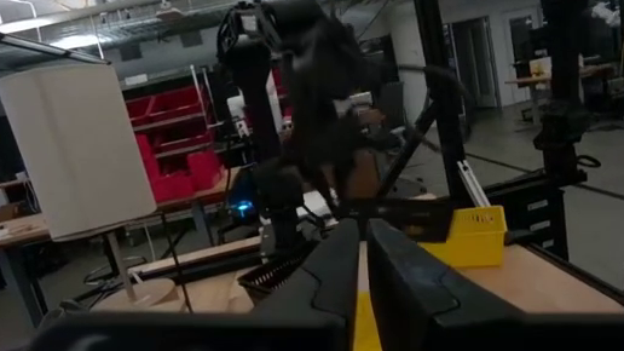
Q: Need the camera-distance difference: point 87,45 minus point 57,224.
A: ~11.8 ft
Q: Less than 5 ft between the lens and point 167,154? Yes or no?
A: No
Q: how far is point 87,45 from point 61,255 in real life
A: ~7.1 ft
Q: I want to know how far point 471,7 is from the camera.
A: ~15.0 ft
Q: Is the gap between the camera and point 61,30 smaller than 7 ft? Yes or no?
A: No
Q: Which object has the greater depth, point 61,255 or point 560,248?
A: Point 61,255
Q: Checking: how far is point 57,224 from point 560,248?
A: ~3.1 ft
